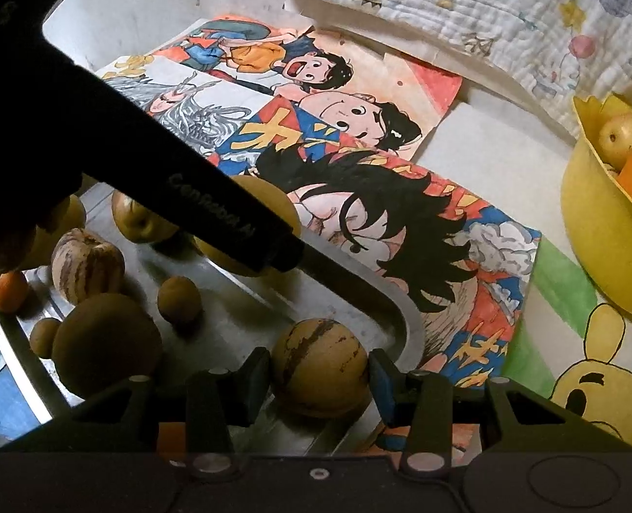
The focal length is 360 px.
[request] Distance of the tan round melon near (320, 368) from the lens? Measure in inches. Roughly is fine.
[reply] 5 inches
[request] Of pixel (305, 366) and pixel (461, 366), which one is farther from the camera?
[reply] Pixel (461, 366)
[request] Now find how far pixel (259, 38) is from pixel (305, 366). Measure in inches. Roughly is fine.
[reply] 18 inches
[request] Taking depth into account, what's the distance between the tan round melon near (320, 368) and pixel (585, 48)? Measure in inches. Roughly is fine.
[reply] 14 inches
